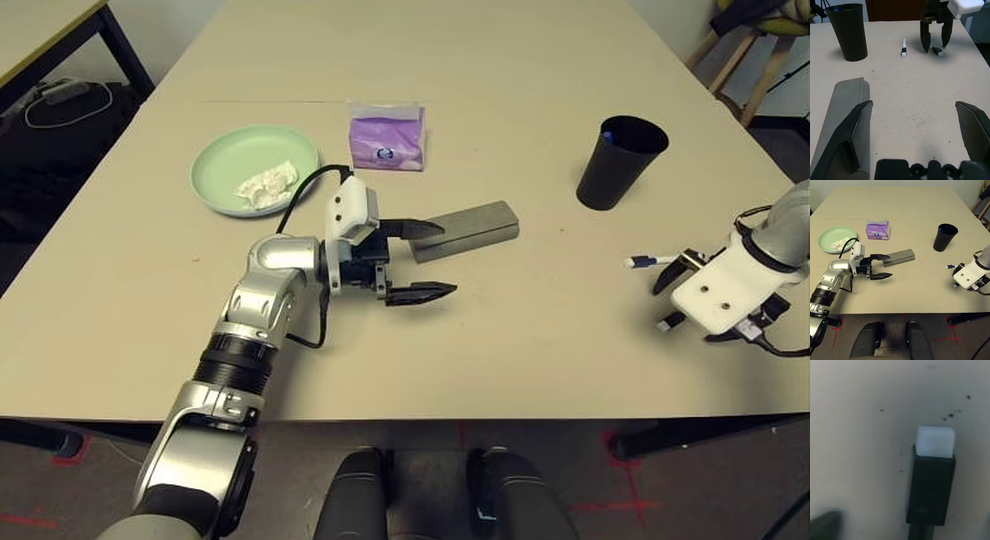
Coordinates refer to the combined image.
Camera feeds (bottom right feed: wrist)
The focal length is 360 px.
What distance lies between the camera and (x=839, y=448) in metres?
0.12

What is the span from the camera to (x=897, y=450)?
0.12 meters

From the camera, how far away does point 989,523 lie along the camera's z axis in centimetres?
13.0

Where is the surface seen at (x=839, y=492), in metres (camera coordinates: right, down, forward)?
(-0.021, 0.015, 0.124)

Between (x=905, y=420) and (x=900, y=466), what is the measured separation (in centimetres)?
1.6

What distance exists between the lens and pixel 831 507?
0.415 ft

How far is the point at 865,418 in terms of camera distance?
0.11m

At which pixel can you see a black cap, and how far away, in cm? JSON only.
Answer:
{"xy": [930, 487], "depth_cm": 11.8}

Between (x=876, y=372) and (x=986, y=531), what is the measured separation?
0.07 m

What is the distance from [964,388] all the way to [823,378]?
1.66 inches

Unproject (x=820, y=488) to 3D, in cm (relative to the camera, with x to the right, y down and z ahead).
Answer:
(-2.7, 1.3, 12.3)

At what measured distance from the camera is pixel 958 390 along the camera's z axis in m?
0.11

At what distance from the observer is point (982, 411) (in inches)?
4.49

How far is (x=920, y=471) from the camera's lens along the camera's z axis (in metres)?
0.12

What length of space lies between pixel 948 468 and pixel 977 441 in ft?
0.04
